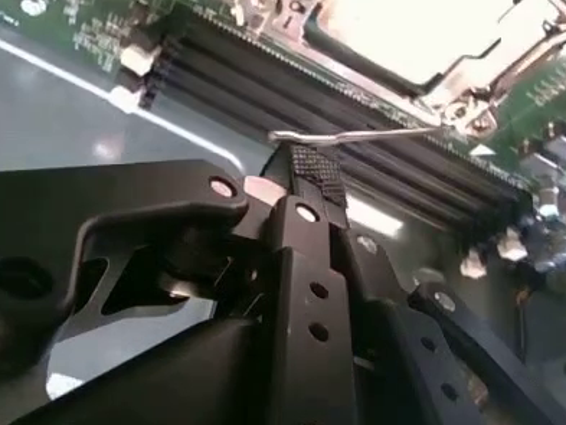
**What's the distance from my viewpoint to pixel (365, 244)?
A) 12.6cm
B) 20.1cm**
A

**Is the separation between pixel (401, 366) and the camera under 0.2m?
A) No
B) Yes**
B

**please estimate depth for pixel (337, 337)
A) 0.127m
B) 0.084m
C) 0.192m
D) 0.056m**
B

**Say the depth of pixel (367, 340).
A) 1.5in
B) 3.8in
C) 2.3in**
B

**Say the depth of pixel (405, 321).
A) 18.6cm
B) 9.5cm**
B

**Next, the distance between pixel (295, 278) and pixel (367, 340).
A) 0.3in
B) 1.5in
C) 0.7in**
C

